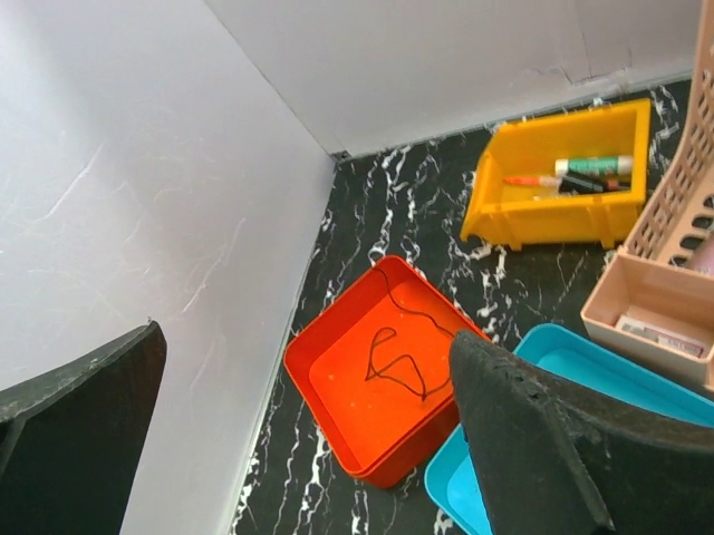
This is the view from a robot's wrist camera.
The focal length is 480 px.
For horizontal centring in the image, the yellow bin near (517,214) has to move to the left.
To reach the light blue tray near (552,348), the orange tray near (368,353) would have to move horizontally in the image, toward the right.
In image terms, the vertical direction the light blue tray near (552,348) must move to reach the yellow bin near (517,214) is up.
